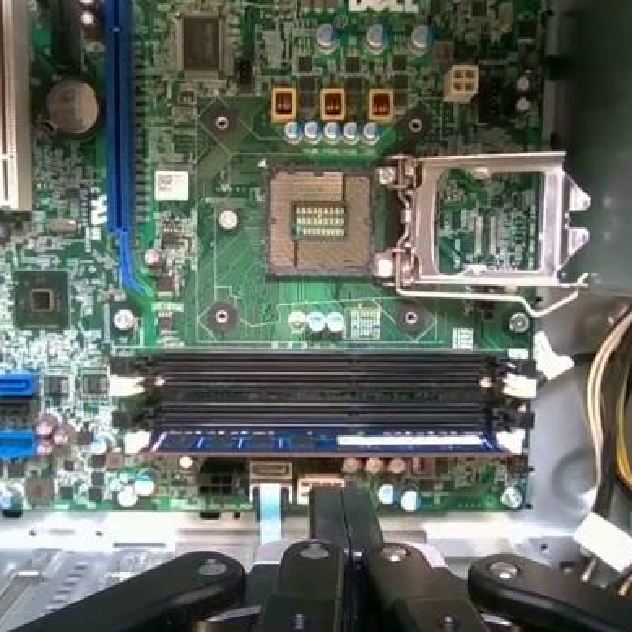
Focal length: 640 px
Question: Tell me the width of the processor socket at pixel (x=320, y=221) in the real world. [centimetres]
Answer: ~4.0 cm.

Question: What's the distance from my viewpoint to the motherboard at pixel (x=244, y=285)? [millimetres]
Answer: ~254 mm.

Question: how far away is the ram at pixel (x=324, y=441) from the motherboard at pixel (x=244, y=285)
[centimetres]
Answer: ~6.8 cm.

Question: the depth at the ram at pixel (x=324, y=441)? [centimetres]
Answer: ~24.2 cm.

